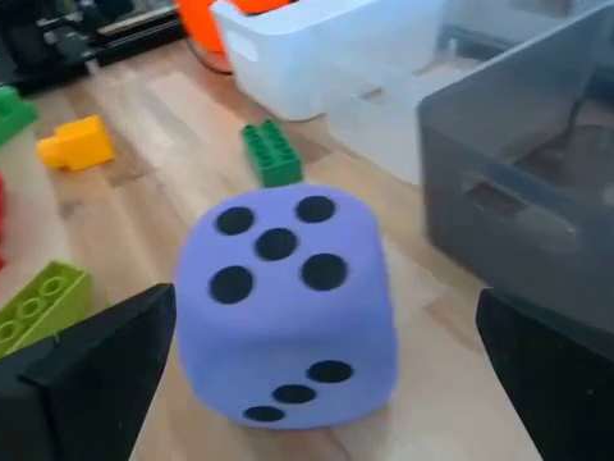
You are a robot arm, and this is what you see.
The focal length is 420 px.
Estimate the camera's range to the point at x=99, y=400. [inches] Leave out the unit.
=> 2.8
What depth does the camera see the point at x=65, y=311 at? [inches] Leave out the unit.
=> 8.9
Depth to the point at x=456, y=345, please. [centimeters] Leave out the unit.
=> 20.6
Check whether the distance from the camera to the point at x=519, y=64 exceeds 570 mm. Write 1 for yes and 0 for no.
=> 0
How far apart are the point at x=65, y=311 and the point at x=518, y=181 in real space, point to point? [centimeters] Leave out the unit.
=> 23.7
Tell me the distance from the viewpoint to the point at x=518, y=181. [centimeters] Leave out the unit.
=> 17.5
